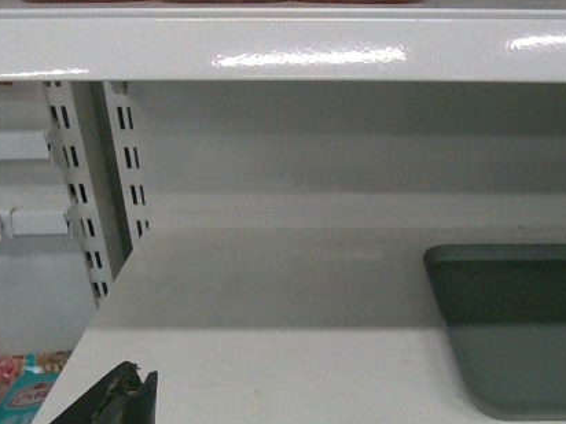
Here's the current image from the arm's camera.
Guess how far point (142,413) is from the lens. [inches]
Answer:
About 3.8 in
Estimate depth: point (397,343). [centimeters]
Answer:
About 48.3 cm
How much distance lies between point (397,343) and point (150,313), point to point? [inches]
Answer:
About 9.5 in
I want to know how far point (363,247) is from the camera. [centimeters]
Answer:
About 64.8 cm
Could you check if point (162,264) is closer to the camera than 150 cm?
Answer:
Yep
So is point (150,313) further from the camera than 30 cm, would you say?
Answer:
Yep
